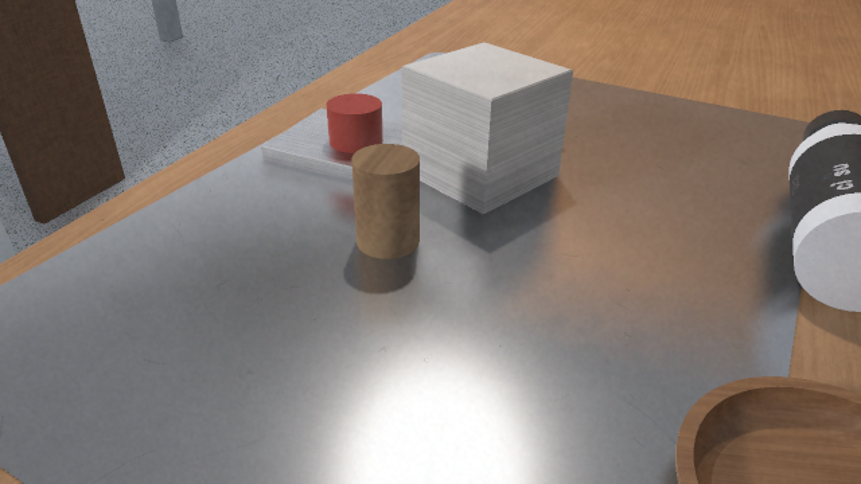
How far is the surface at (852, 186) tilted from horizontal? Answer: around 22°
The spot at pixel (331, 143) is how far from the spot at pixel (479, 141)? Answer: around 9.3 cm
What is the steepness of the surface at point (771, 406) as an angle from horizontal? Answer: around 51°
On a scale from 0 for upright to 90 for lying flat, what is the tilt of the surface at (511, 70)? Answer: around 90°
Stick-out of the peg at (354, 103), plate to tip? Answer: around 2.2 cm
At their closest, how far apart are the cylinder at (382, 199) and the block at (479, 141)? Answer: around 3.3 cm
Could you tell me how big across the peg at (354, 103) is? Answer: around 2.9 cm
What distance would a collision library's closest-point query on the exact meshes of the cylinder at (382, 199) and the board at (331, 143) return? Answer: around 3.5 cm
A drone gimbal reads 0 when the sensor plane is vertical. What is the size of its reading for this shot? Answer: around 34°
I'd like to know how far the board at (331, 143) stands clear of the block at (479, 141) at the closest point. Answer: around 0.5 cm
